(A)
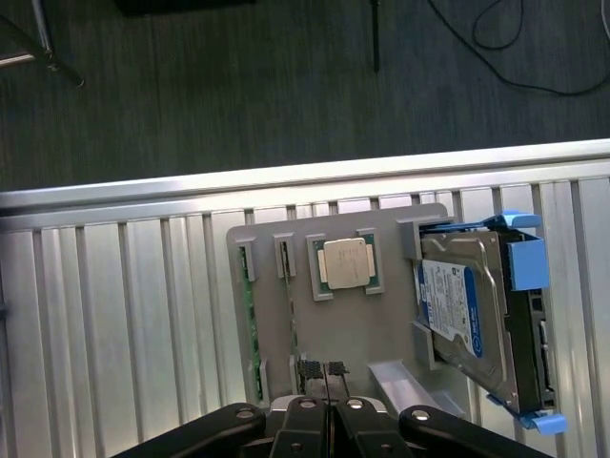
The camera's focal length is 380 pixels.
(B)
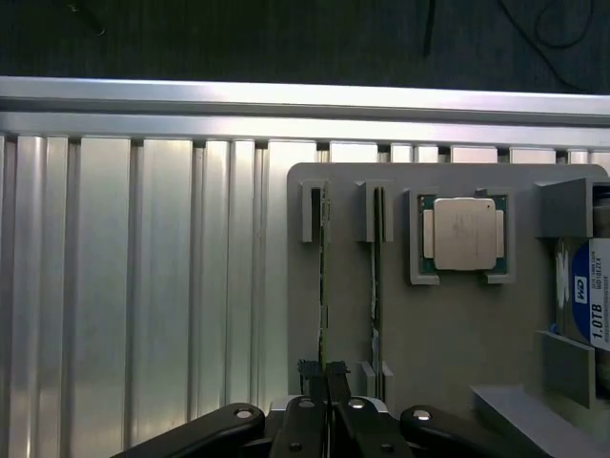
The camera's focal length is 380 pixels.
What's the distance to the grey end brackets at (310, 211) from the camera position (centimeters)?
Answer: About 21.6 centimeters.
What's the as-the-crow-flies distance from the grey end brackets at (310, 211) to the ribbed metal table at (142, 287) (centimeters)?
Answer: About 11.8 centimeters.
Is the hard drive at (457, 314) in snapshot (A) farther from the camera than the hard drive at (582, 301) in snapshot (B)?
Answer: Yep.
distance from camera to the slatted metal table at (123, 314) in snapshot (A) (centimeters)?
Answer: About 34.8 centimeters.
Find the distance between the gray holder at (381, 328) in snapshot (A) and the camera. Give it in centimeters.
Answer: About 34.9 centimeters.
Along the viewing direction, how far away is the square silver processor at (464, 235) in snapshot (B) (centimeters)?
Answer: About 22.3 centimeters.
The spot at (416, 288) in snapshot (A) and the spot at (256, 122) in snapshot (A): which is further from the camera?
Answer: The spot at (256, 122) in snapshot (A).
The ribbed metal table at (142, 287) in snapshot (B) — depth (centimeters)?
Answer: About 23.7 centimeters.
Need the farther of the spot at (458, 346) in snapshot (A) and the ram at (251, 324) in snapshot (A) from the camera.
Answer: The ram at (251, 324) in snapshot (A).
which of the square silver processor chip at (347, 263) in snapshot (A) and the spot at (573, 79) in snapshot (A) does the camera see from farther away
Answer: The spot at (573, 79) in snapshot (A).
